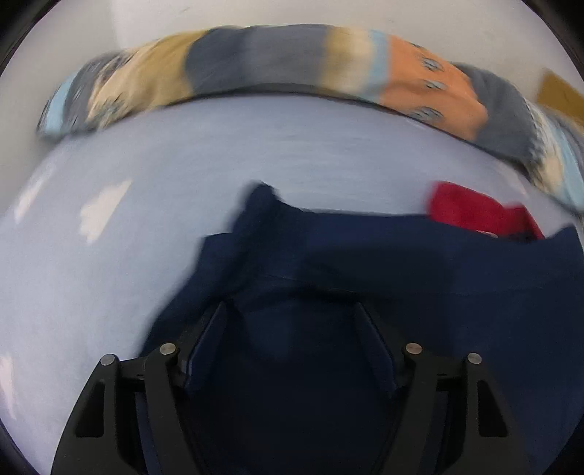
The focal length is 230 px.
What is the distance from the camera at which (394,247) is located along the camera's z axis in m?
0.130

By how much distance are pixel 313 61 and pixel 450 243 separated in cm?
28.7

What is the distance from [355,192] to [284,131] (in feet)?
0.399

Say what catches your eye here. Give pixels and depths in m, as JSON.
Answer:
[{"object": "dark navy garment", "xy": [365, 256], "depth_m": 0.129}, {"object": "rolled patchwork blanket", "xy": [292, 62], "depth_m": 0.239}, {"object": "pale blue bed sheet", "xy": [110, 278], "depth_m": 0.134}]

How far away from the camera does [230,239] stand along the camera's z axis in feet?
0.451

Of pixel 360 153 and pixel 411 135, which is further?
pixel 411 135

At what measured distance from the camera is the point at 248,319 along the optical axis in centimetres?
11.8

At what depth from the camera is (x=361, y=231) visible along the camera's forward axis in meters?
0.137

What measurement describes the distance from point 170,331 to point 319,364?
83 mm

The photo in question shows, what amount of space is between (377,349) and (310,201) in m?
0.125

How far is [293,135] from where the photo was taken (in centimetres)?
23.4

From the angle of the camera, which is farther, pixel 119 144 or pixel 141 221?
pixel 119 144

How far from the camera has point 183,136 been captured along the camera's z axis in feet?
0.798

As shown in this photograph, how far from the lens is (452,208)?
0.142 meters

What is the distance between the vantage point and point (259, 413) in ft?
0.290

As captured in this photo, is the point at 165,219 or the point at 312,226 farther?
the point at 165,219

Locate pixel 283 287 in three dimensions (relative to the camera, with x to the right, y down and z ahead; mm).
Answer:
(-3, 23, 125)

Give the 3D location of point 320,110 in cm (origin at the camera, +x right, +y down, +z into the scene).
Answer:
(4.4, -19.0, 27.4)
